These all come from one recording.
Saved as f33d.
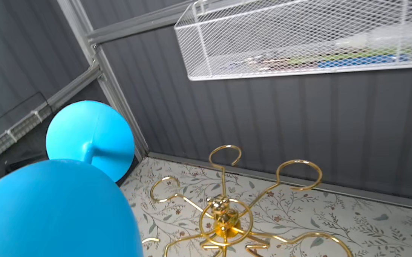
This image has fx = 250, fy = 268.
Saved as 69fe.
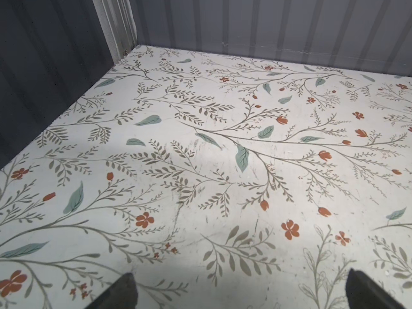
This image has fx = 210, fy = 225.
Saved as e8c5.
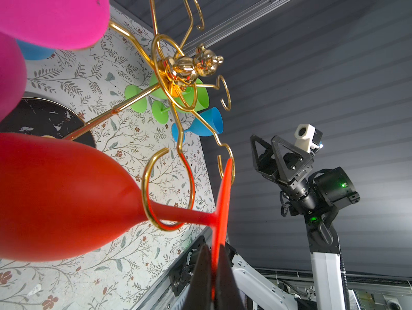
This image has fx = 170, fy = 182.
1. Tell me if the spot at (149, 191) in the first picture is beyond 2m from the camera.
No
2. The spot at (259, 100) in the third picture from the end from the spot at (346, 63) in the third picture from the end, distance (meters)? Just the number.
0.263
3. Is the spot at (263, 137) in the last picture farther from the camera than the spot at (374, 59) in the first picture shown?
Yes
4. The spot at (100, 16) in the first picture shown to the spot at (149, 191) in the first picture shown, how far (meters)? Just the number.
0.547
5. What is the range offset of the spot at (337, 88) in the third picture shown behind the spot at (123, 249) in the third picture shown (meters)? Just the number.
0.200
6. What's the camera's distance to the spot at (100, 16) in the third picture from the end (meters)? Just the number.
0.751
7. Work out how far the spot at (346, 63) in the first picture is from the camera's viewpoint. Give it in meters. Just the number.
0.423
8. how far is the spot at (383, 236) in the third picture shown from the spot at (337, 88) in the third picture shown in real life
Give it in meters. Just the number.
0.505
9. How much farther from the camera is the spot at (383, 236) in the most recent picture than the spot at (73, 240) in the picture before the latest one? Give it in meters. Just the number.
0.391
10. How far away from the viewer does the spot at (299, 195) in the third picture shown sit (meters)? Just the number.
0.364
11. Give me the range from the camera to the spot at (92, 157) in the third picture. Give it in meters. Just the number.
0.116
